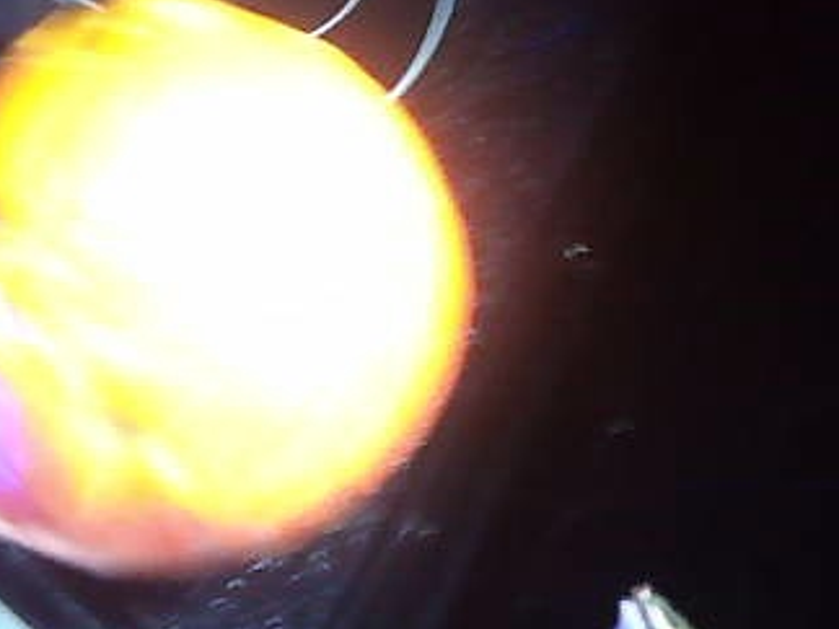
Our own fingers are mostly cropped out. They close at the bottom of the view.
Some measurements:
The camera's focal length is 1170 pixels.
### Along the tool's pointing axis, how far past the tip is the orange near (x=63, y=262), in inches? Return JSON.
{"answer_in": 1.7}

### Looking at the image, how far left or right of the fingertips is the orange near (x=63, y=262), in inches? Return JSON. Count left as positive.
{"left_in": 0.6}

